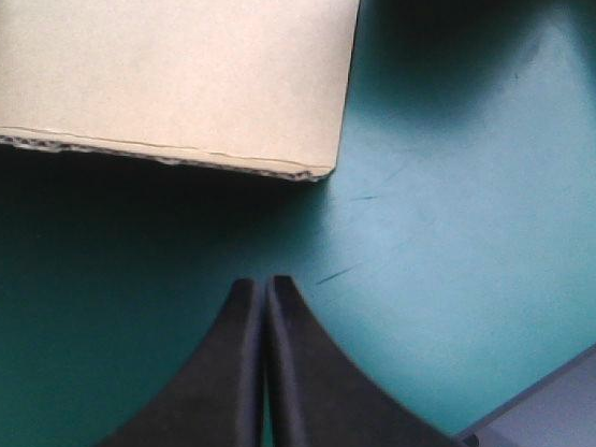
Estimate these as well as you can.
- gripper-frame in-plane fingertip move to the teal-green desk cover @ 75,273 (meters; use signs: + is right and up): [-0.075, -0.042]
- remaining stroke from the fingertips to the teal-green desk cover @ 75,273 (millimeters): 89
